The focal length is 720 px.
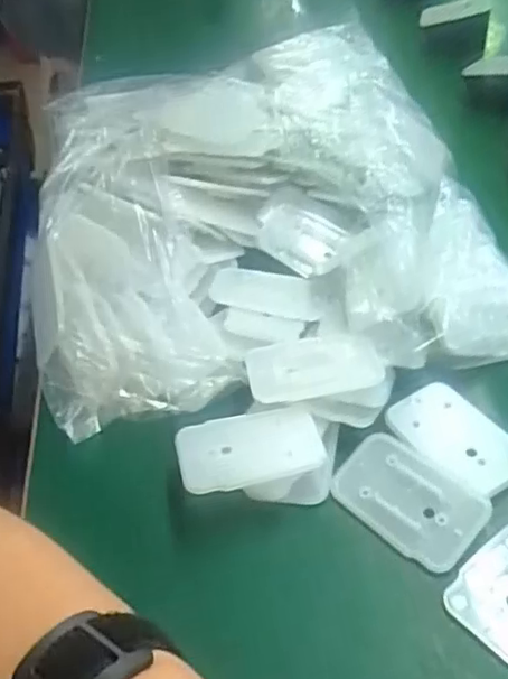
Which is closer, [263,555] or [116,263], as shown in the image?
[263,555]

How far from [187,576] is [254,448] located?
2.57 inches

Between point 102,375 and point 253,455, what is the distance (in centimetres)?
9.5

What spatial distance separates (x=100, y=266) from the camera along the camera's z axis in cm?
40.6

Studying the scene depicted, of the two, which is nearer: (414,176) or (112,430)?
(112,430)

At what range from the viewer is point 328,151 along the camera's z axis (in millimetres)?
440

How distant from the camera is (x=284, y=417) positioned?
0.36m

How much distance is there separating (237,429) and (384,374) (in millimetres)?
82

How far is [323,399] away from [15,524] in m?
0.16

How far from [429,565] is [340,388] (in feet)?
0.32

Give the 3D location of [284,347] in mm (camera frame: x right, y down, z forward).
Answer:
(17, 5, 388)

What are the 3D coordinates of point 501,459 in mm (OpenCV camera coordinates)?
(118, 58, 341)

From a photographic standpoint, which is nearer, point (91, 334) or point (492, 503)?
point (492, 503)

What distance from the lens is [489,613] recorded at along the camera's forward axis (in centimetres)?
30.0

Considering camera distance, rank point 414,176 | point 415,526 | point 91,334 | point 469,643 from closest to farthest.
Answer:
point 469,643
point 415,526
point 91,334
point 414,176

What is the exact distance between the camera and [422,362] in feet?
1.24

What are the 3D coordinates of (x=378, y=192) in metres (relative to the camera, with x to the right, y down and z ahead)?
(0.072, -0.085, 0.415)

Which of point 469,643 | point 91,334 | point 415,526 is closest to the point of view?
point 469,643

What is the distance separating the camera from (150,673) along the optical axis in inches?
8.63

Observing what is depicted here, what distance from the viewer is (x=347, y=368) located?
37.3cm

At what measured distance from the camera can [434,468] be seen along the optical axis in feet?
1.12

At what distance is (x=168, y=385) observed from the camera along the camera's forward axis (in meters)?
0.38

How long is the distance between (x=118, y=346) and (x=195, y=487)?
91 millimetres
